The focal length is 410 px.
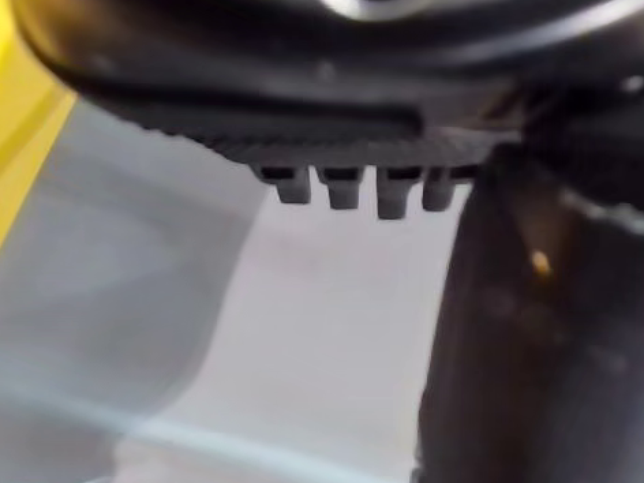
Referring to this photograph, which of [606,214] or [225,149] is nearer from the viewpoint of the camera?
[606,214]

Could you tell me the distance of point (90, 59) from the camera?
0.05 meters

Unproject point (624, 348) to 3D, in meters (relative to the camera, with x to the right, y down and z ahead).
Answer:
(0.032, 0.011, 0.039)

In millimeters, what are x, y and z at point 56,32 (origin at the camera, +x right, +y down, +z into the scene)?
(-30, -24, 50)

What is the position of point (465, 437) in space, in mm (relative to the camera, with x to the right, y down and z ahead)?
(21, 28, 56)

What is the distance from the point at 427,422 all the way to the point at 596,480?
2.6cm

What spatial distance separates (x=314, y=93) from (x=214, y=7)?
0.045 ft

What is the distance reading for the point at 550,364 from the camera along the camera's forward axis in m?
0.04

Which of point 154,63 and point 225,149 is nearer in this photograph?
point 154,63

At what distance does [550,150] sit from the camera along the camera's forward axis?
0.05 m

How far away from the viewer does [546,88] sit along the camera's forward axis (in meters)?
0.05

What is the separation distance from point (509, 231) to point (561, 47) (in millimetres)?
21

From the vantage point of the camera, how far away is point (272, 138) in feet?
0.21

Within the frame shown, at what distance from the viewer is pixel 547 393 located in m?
0.04

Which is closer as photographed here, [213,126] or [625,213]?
[625,213]

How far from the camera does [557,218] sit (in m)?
0.04

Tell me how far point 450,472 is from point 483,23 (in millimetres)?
62

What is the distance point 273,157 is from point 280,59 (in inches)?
1.12

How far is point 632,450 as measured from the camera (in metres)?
0.04

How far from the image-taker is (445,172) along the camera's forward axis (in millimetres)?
88

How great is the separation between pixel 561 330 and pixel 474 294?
0.01 metres
